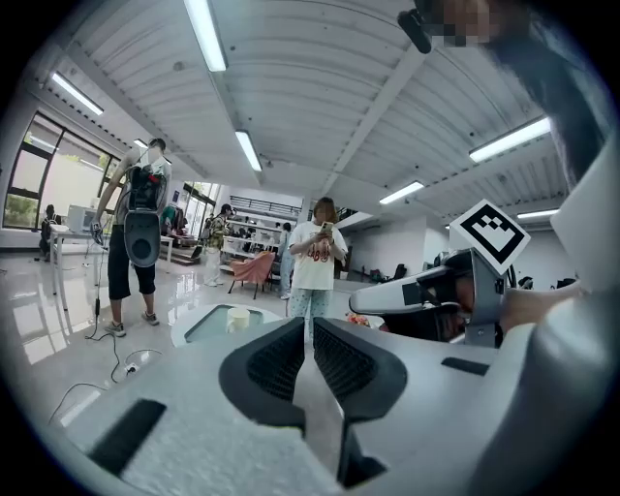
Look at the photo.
The cup at column 238, row 317 appears at a camera distance of 0.44 m.
The distance between the lens and the surface at column 304, row 147 is 2.40 m.
distance from the surface at column 343, row 287 to the cup at column 238, row 317 is roughly 4.18 m
The distance between the camera and the surface at column 422, row 322 comes out to 0.10 m.
The distance from the surface at column 284, row 115 to the surface at column 422, row 322 is 2.57 m.
